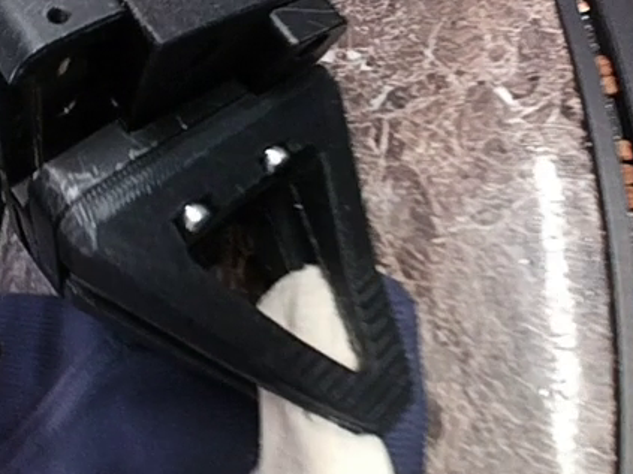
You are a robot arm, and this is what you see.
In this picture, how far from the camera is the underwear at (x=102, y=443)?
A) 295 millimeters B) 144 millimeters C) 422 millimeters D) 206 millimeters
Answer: B)
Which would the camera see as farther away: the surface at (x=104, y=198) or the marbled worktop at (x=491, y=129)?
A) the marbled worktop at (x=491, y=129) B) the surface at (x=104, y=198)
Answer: A)
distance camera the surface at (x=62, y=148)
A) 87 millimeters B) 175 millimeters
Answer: A)
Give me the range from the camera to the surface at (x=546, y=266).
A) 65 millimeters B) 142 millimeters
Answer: B)
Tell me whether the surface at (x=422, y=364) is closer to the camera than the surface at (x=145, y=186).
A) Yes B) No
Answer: B)
